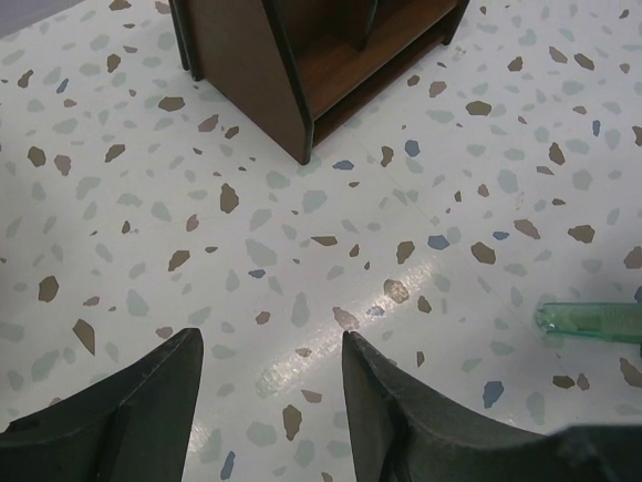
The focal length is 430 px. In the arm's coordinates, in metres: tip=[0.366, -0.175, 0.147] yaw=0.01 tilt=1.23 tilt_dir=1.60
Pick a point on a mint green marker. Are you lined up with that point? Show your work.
Mint green marker: pixel (613, 321)
Spot straight below the gripper: (285, 388)
Offset right in the image ≈ 0.217 m
Offset up in the image ≈ 0.042 m
Image right, in the arm's axes = (cos(yaw), sin(yaw)) = (cos(0.01), sin(0.01)) = (1.000, 0.010)
Image up, in the arm's axes = (-sin(yaw), cos(yaw)) = (-0.010, 1.000)
Move = offset right × image right + offset up × image up = 0.217 × (1.000, 0.010) + 0.042 × (-0.010, 1.000) = (0.217, 0.044) m
Goal = tip + move = (0.366, -0.175) + (0.217, 0.044) = (0.583, -0.131) m
Length of the move = √(0.217² + 0.044²) = 0.221 m
Lined up (within 0.02 m)? 0.221 ≥ 0.02, so no
